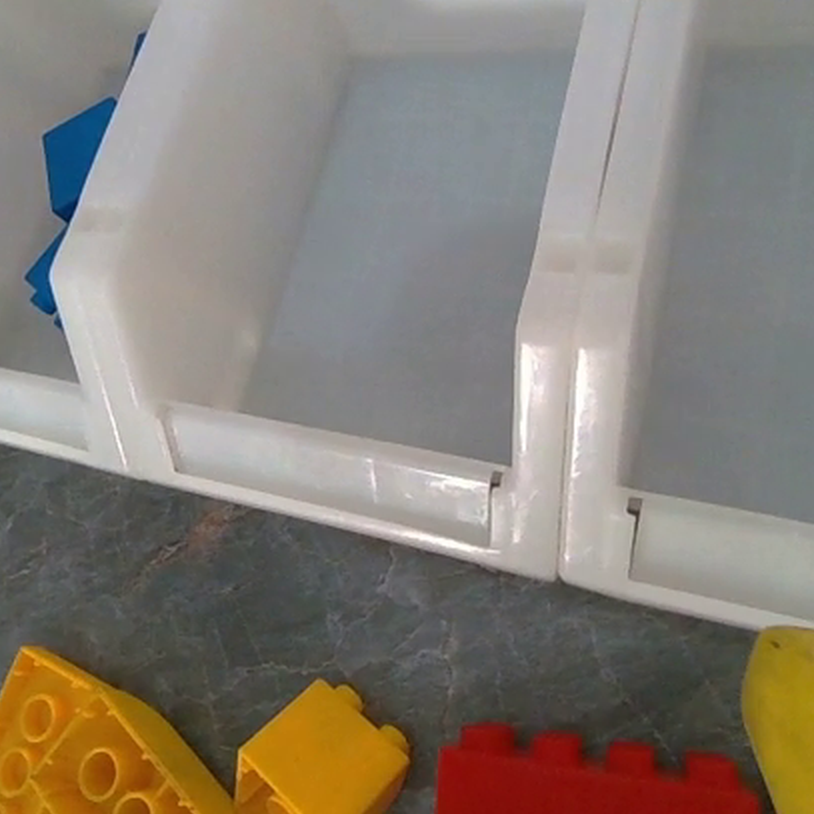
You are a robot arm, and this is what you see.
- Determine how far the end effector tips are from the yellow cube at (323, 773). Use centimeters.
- Something like 11.0 cm.
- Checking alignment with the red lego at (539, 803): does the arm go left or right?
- Right, as far as I can tell.
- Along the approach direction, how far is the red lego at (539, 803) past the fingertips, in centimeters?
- Roughly 3.8 cm ahead of the tips.
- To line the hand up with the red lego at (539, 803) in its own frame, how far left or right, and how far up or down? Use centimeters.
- Go 3.9 cm right and 8.0 cm down.
